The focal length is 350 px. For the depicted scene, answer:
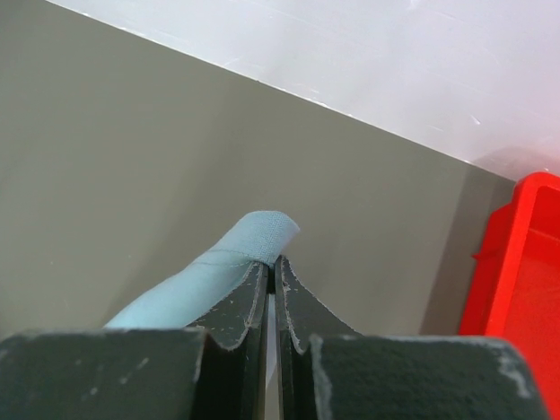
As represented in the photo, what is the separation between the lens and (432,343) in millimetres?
33

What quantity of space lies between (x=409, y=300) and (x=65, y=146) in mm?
391

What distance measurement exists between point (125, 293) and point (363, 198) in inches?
10.08

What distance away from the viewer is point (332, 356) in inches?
1.27

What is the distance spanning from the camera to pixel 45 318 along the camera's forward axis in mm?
328

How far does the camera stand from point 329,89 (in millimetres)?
368

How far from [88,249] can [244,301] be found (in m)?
0.31

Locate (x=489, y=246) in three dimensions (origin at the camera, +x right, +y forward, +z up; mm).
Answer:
(203, 337, -35)

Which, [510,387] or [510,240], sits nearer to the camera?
[510,387]

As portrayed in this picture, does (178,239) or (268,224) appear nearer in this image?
(268,224)

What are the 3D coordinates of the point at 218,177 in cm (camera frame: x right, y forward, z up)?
(-6.5, 37.1, 3.4)

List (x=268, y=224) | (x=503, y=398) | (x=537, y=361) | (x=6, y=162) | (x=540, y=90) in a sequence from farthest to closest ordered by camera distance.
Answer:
1. (x=6, y=162)
2. (x=537, y=361)
3. (x=540, y=90)
4. (x=268, y=224)
5. (x=503, y=398)

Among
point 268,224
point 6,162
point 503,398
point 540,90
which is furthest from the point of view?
point 6,162

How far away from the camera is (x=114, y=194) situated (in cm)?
36.2

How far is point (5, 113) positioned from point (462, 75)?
1.502 feet

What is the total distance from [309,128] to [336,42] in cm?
10.1

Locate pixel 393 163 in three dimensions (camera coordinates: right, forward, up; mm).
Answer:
(123, 382, 50)

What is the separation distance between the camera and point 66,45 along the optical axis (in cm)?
40.6

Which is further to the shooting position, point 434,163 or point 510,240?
point 434,163

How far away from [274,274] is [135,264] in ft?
0.87

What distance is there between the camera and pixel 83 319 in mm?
329

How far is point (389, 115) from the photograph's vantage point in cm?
36.8

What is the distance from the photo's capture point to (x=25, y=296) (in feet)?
1.09
